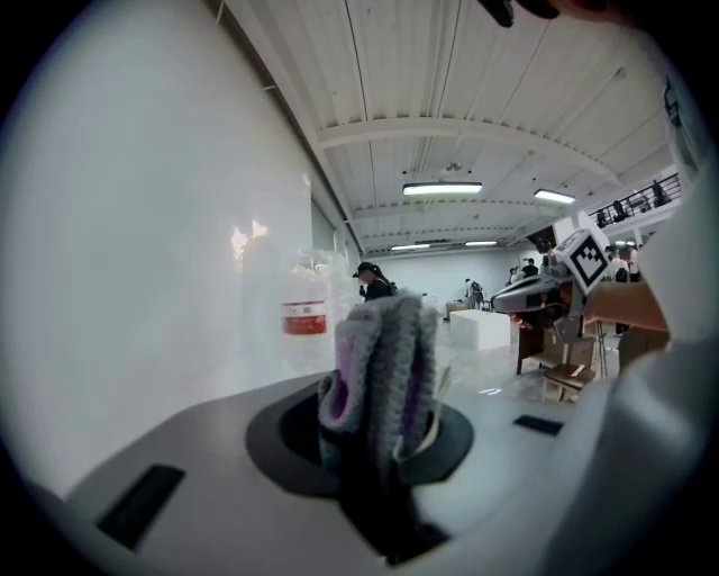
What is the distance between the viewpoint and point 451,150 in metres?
1.628

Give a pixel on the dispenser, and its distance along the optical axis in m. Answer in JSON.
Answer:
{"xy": [300, 327], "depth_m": 0.494}

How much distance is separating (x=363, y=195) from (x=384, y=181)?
0.466 meters

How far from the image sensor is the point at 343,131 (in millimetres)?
1288

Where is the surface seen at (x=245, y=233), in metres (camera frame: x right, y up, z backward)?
(-0.560, 0.271, -0.725)

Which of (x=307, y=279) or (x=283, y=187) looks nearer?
(x=307, y=279)

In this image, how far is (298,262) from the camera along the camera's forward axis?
50.3 centimetres

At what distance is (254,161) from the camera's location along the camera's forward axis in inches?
29.67

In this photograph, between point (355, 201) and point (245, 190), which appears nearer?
point (245, 190)

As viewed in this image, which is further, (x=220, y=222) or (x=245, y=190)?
(x=245, y=190)

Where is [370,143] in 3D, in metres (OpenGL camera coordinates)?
(0.130, 1.659, -1.586)

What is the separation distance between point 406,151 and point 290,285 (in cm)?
221.3

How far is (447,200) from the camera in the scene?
2.939 meters

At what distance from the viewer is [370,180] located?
2281mm

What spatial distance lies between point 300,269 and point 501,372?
8.783ft

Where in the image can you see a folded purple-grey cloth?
(380, 366)

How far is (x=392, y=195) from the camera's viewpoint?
106.58 inches

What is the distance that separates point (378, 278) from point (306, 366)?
1447 mm

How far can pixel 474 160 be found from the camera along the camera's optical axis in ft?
5.721
